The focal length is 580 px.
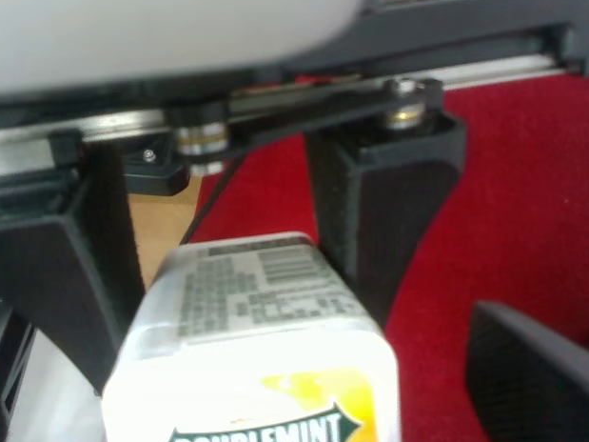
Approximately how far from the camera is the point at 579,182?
35.5 centimetres

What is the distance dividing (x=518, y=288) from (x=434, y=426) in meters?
0.091

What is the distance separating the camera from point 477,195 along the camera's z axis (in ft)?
1.172

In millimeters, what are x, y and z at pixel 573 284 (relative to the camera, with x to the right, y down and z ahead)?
(155, 35, 325)

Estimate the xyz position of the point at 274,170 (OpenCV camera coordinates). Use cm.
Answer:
(-1.3, -3.2, 36.9)

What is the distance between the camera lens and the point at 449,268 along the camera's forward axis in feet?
1.110

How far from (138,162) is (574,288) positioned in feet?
0.847

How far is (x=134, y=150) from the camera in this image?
349 mm

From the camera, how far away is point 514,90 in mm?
395

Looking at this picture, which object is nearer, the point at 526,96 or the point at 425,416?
the point at 425,416

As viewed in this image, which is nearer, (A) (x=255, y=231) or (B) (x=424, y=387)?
(B) (x=424, y=387)

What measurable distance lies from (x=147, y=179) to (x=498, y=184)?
21.1 centimetres

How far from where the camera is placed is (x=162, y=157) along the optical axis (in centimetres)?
34.6

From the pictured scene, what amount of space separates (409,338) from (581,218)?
0.125m

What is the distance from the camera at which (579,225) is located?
0.342 meters

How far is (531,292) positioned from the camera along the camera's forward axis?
0.327m

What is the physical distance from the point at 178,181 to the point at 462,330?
0.184 metres

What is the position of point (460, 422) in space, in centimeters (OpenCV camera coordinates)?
(8.6, 10.4, 30.2)

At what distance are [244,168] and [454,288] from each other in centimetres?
14.8

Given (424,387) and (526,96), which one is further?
(526,96)

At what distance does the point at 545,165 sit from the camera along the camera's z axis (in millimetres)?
363
